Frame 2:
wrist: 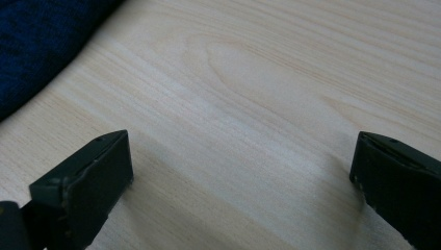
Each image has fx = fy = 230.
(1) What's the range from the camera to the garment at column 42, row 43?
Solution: 12.2 centimeters
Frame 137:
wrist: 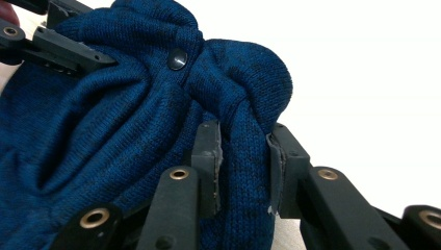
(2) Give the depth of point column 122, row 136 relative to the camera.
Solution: 10.0 centimeters
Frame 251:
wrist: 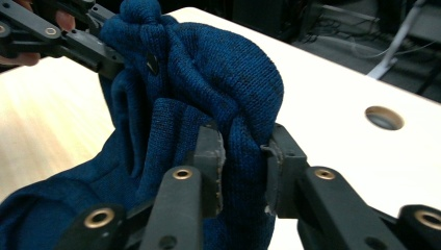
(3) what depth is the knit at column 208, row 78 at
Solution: 9.5 centimeters
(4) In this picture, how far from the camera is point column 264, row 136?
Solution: 9.1 centimeters
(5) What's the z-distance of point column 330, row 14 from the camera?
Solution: 206.6 centimeters
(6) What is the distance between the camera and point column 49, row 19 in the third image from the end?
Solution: 12.4 centimeters
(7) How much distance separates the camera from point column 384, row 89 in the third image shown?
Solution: 36.6 centimeters
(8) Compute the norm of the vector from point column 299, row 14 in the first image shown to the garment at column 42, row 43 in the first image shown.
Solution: 15.4 centimeters
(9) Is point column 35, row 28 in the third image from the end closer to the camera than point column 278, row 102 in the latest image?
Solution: nope
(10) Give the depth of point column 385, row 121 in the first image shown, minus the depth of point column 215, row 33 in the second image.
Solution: -7.3 centimeters
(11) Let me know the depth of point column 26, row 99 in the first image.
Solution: 11.8 centimeters
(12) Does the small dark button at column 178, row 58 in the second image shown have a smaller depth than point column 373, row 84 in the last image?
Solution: yep
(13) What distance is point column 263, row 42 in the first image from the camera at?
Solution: 13.5 centimeters
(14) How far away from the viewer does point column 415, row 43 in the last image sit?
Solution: 154.4 centimeters
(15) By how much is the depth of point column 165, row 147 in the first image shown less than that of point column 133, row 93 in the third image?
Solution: 3.2 centimeters
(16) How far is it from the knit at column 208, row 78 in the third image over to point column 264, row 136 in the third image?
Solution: 3.4 centimeters
